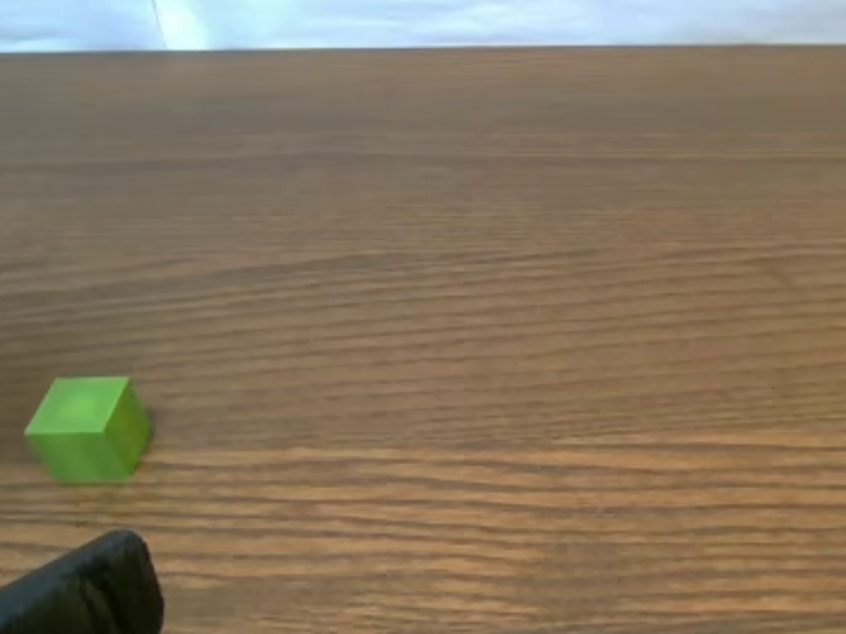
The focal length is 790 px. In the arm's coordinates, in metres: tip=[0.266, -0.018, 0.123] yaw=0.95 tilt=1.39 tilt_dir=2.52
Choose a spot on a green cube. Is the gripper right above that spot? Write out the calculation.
Green cube: pixel (90, 428)
Going straight down, the gripper lands: below the picture
Offset right in the picture ≈ -0.155 m
Offset up in the picture ≈ 0.127 m
Picture right, in the arm's axes = (cos(yaw), sin(yaw)) = (cos(0.95), sin(0.95)) = (0.582, 0.813)
Picture up, in the arm's axes = (-sin(yaw), cos(yaw)) = (-0.813, 0.582)
Move = offset right · picture right + offset up · picture up = -0.155 · (0.582, 0.813) + 0.127 · (-0.813, 0.582) = (-0.193, -0.052) m
New position = tip + move = (0.266, -0.018) + (-0.193, -0.052) = (0.073, -0.070) m
Length of the move = √((-0.193)² + (-0.052)²) = 0.200 m
Lined up (within 0.02 m)? 0.200 ≥ 0.02, so no
